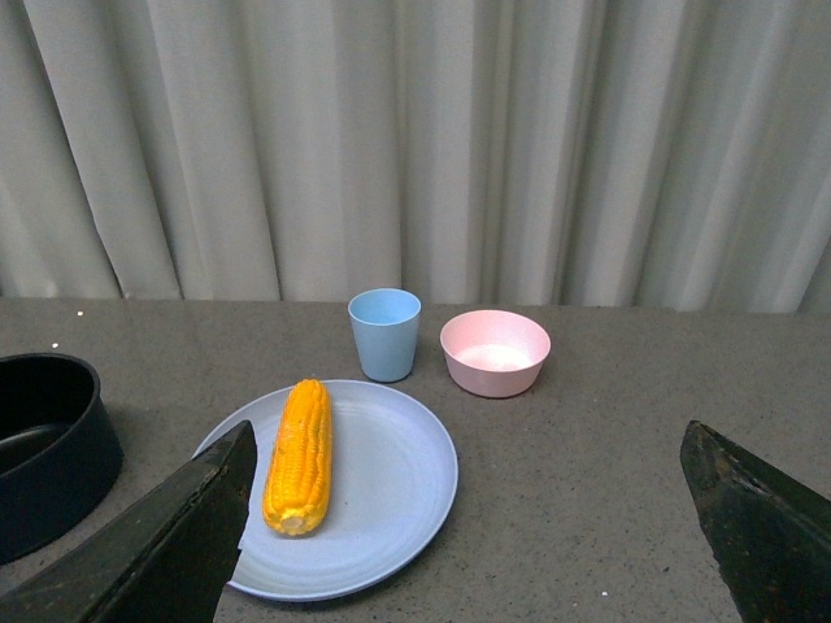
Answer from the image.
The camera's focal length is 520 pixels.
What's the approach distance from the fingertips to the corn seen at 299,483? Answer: 19.4 cm
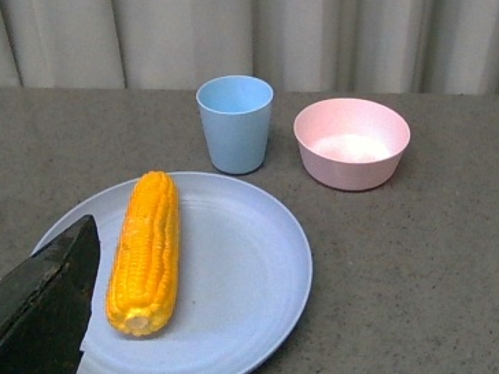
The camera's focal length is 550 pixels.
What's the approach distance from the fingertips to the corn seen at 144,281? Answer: 19.3 cm
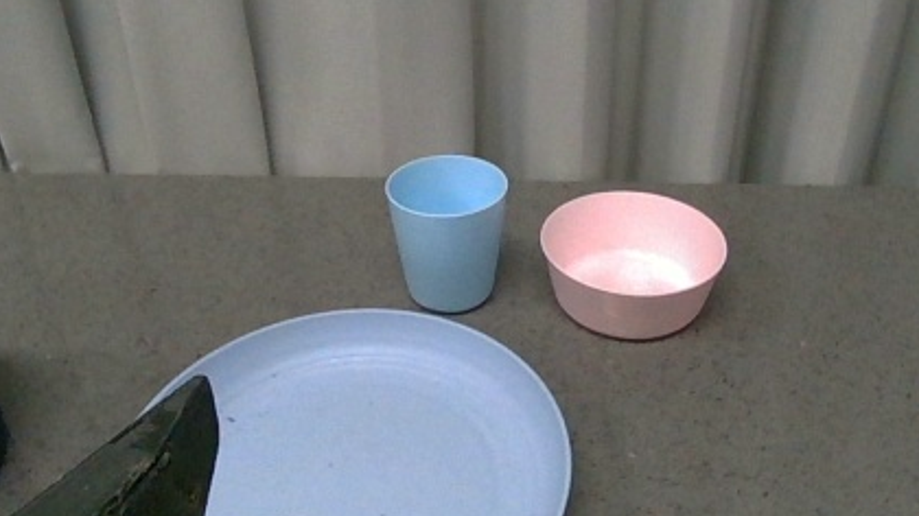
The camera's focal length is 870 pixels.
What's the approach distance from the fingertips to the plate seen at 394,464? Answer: 24.6 cm
